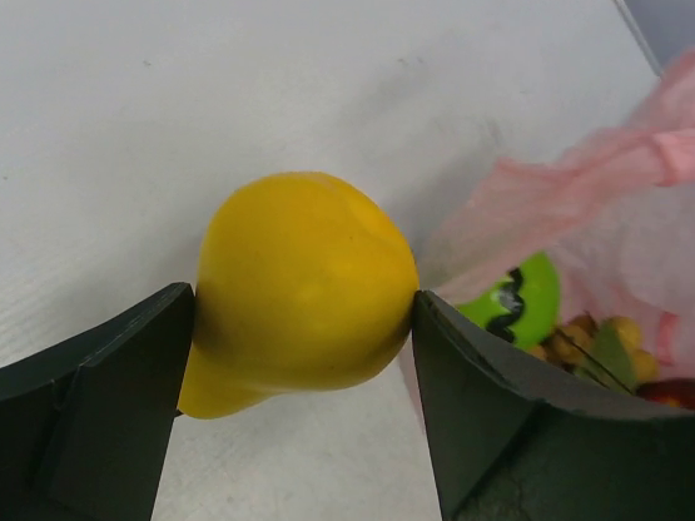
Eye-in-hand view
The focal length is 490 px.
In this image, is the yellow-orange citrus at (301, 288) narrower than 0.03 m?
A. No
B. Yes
A
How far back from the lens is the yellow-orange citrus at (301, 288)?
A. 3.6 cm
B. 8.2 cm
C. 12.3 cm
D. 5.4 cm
C
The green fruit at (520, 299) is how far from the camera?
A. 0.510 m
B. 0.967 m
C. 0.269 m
C
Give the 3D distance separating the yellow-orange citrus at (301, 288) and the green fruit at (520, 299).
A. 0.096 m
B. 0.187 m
B
